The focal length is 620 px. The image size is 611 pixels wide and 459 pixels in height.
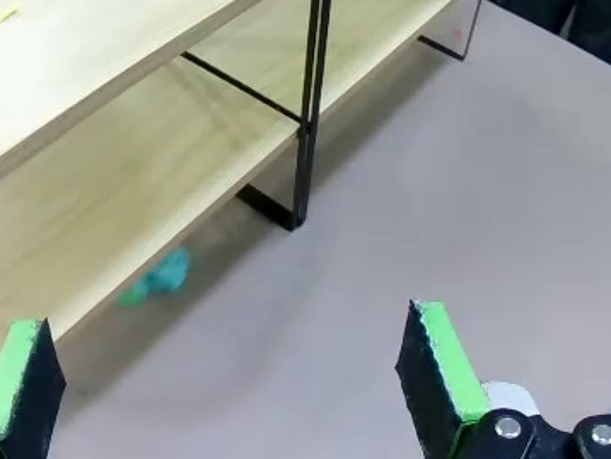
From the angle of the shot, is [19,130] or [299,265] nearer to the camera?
[19,130]

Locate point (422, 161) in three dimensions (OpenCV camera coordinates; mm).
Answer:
(147, -83, 760)

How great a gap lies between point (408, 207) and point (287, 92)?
0.219 meters

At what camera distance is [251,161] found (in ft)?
1.723

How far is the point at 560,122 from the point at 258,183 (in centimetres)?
44.5

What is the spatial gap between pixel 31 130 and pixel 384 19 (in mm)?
481

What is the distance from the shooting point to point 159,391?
0.563m

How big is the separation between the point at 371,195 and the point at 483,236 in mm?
141

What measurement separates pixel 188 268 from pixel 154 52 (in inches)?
13.57

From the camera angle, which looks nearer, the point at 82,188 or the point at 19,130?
the point at 19,130

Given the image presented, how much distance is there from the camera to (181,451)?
531 mm

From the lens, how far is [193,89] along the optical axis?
57.7cm

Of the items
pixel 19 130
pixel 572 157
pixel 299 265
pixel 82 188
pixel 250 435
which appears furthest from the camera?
pixel 572 157

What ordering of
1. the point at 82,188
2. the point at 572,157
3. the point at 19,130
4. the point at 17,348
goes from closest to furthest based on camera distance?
1. the point at 17,348
2. the point at 19,130
3. the point at 82,188
4. the point at 572,157

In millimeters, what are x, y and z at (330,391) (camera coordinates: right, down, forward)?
(26, 155, 579)

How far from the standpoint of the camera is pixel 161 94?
22.42 inches

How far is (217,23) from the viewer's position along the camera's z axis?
0.366 m

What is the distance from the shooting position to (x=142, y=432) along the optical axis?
53.6 centimetres

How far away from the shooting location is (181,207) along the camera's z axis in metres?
0.492

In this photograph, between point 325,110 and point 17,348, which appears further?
point 325,110

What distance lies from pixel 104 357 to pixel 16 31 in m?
0.346

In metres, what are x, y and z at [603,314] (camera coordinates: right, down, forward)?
(0.342, 0.102, 0.651)

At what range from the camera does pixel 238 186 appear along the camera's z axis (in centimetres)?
51.4
